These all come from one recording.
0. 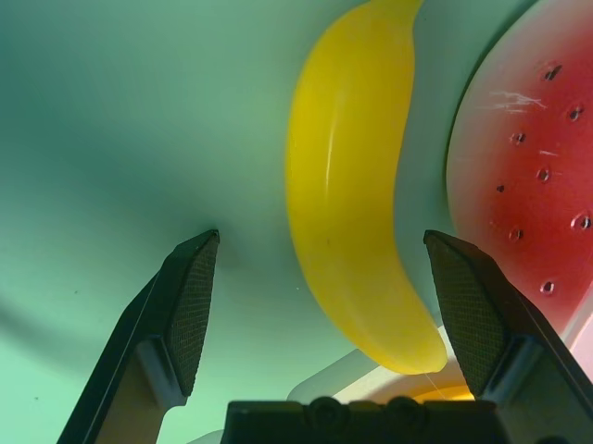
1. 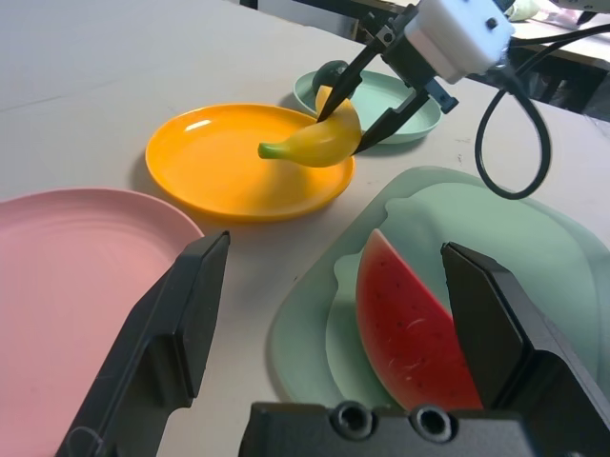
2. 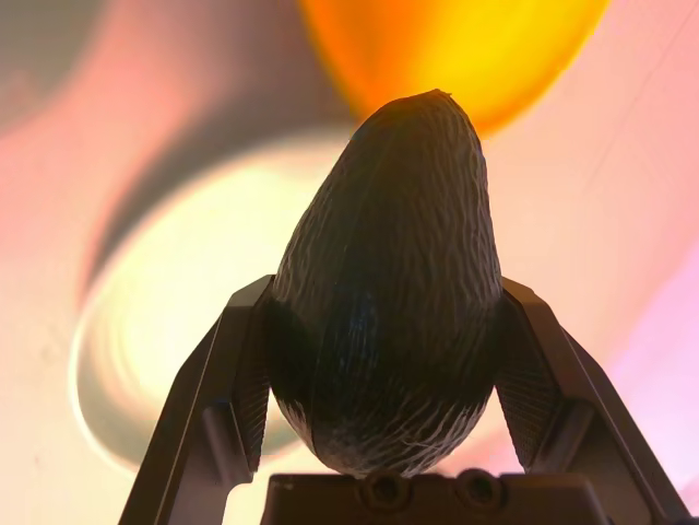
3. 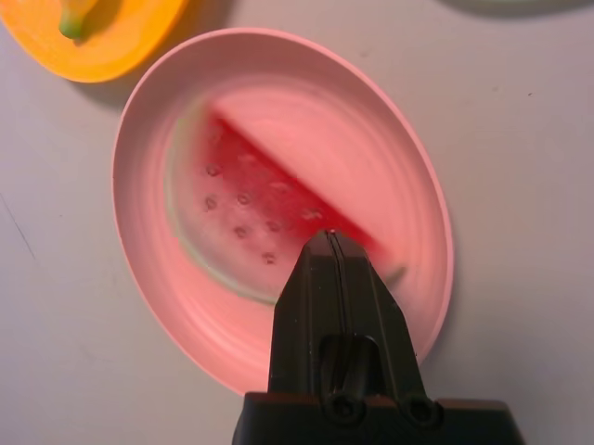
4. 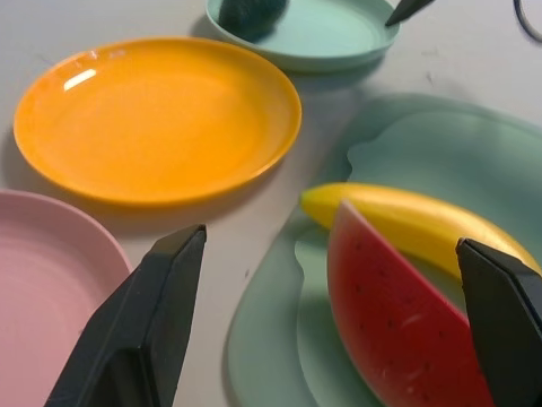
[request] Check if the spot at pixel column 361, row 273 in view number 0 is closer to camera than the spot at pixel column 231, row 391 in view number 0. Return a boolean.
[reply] True
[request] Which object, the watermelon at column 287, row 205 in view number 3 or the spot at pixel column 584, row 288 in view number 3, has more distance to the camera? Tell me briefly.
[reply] Farther: the watermelon at column 287, row 205 in view number 3
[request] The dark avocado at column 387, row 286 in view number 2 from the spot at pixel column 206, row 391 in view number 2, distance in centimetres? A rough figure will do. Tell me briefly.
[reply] I'd say 4 cm.
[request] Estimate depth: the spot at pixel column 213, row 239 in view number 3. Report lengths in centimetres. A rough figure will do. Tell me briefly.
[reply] 21 cm.
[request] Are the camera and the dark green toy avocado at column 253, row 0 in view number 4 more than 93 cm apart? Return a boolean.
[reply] False
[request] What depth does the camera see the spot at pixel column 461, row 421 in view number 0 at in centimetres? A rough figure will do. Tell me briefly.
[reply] It's 6 cm away.
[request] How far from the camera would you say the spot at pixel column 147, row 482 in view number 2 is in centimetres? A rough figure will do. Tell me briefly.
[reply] It's 7 cm away.
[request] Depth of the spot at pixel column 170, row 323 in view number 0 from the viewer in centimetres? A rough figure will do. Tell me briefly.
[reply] Maybe 8 cm.
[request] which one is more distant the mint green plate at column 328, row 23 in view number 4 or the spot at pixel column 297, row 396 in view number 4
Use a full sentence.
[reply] I'd go with the mint green plate at column 328, row 23 in view number 4.
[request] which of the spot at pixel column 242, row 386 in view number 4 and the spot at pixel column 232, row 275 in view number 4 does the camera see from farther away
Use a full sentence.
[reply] The spot at pixel column 232, row 275 in view number 4 is further.
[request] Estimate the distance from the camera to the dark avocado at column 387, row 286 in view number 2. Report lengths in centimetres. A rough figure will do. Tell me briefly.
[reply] Somewhere near 9 cm.
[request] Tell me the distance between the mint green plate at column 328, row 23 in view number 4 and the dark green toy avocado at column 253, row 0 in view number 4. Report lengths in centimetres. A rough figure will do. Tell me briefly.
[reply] I'd say 9 cm.
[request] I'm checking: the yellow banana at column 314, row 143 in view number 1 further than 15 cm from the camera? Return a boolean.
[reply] True
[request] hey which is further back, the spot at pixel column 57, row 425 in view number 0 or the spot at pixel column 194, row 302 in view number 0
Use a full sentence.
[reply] The spot at pixel column 57, row 425 in view number 0 sits farther back.
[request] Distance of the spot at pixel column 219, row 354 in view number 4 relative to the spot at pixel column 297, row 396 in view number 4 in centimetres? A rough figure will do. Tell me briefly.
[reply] ~4 cm
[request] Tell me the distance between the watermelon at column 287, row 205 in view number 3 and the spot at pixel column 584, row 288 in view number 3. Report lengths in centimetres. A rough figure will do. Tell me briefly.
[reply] It comes to 13 cm.
